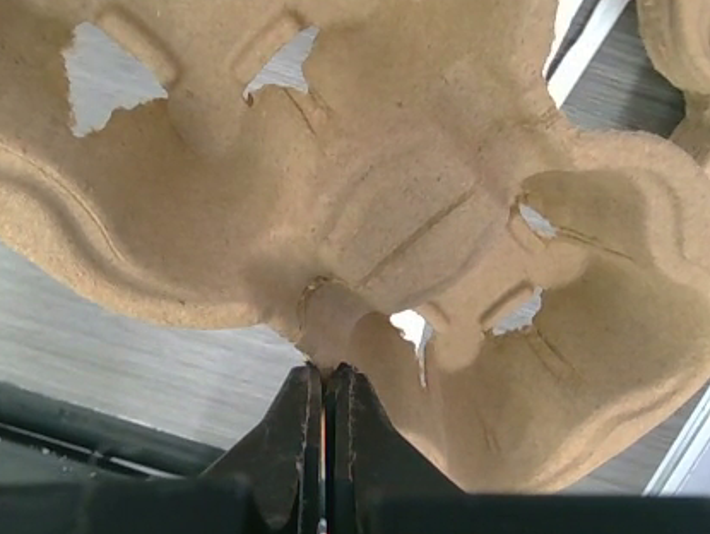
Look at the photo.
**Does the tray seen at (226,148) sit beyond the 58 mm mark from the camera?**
Yes.

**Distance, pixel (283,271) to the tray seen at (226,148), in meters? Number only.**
0.030

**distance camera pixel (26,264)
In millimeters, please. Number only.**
388

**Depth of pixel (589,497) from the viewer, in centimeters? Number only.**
3.5

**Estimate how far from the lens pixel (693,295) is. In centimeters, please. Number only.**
16.2

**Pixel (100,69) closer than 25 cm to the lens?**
No.

